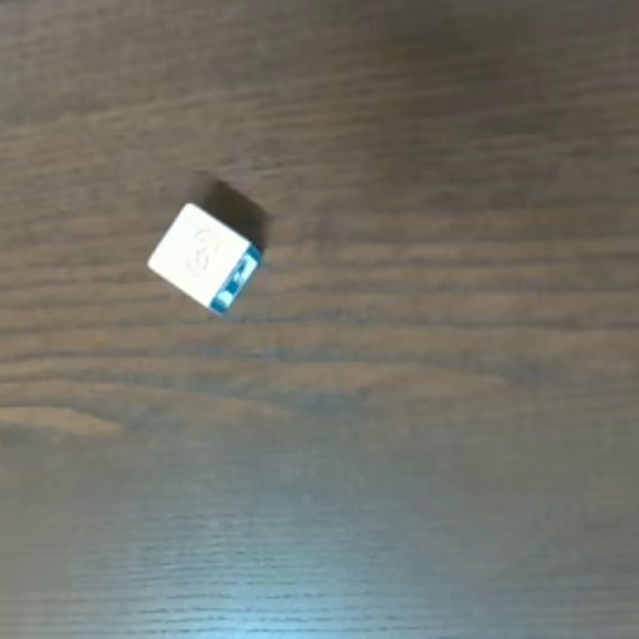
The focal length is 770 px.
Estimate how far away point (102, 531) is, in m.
0.338
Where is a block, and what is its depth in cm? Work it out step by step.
Pixel: (204, 259)
Opposite edges: (166, 232), (245, 285)
Size in the image = sqrt((245 - 166)^2 + (285 - 232)^2) = 95 px
True size: about 3.7 cm
Distance = focal length * true size / size in the image = 770 * 3.7 / 95 = 30.0 cm
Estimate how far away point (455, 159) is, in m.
0.307
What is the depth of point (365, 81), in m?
0.314
